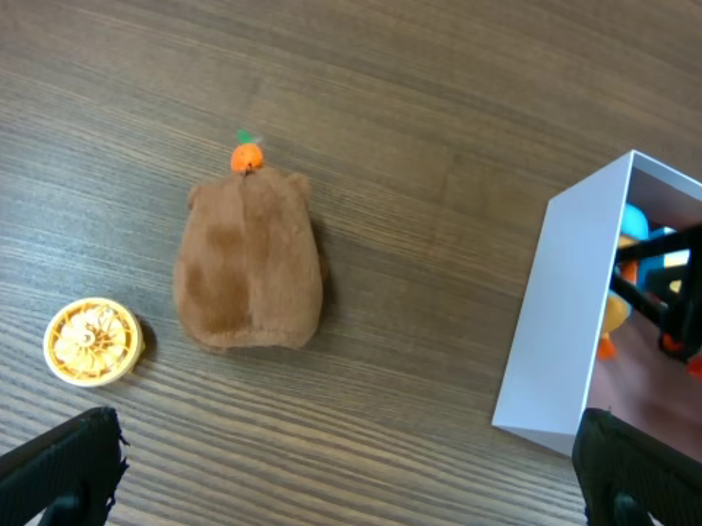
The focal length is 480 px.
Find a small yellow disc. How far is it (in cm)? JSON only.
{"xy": [94, 344], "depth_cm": 27.0}
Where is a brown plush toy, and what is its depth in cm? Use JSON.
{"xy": [247, 268], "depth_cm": 24.8}
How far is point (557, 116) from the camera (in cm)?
41.9
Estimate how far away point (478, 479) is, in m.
0.323
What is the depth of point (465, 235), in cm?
36.7
